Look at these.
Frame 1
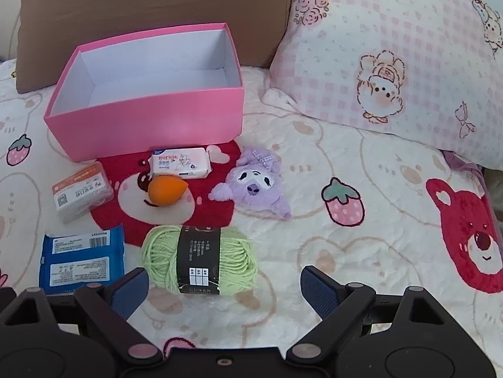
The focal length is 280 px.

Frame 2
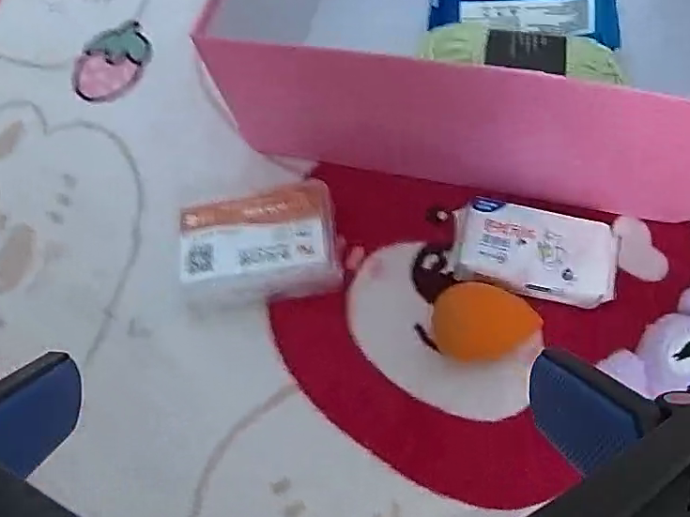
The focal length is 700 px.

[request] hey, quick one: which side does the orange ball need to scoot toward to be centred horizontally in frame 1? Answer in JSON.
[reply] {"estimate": "right"}
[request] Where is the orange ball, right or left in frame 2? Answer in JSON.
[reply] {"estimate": "right"}
